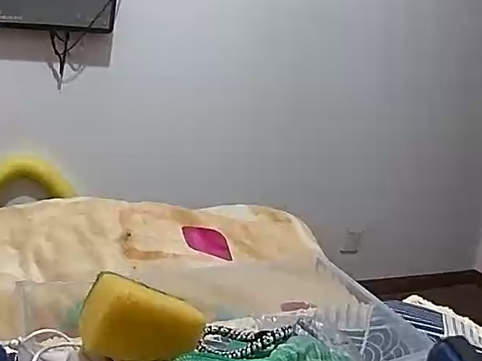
In a per-half count of items, which half's total, left or right, does the yellow sponge add to?
Left
To push the yellow sponge off the nearer of the photo's left and right edges, which side of it do I poke, left or right?
Right
